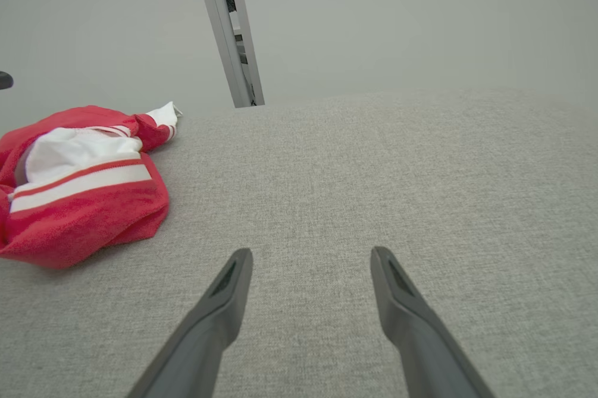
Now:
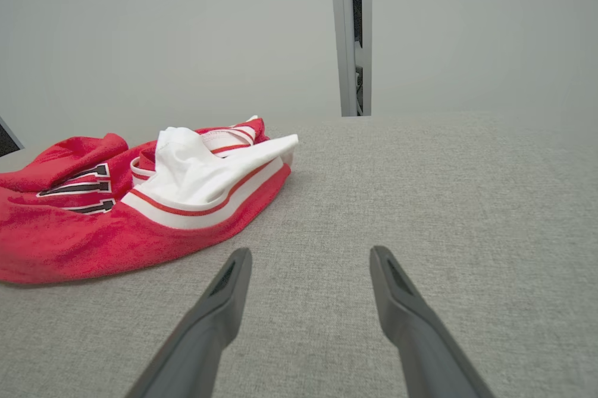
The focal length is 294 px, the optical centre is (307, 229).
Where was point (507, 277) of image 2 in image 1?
[318, 245]
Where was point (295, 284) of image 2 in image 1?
[110, 284]
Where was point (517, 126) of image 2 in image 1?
[368, 106]
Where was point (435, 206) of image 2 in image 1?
[270, 187]
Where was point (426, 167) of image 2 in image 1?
[272, 151]
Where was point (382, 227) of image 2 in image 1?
[214, 214]
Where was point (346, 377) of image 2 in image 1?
[142, 370]
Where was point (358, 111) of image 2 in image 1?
[252, 102]
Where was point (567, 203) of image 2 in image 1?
[389, 170]
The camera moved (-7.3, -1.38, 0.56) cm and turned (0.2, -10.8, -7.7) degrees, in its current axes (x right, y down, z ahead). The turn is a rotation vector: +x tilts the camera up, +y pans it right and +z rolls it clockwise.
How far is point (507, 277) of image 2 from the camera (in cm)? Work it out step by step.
Same point in image 1: (318, 245)
Lens distortion: small
With the camera's turn undone = (318, 245) rotated by (-0.2, 10.8, 7.7) degrees = (372, 252)
Disparity in x = 372 − 507 = -135 px
Pixels from centre = 372 − 307 = 65 px
Depth = (focal length × move right − pixels from centre × move ahead) / disparity = (294 × (-7.3) − 65 × 0.56) / (-135) = (-2146.2 − 36.4) / (-135) = -2182.6 / (-135) = 16.2 cm
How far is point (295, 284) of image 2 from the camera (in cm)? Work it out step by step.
Same point in image 1: (110, 284)
Lens distortion: small
With the camera's turn undone = (110, 284) rotated by (-0.2, 10.8, 7.7) degrees = (177, 259)
Disparity in x = 177 − 295 = -118 px
Pixels from centre = 177 − 307 = -130 px
Depth = (focal length × move right − pixels from centre × move ahead) / disparity = (294 × (-7.3) − (-130) × 0.56) / (-118) = (-2146.2 − (-72.8)) / (-118) = -2073.4 / (-118) = 17.6 cm
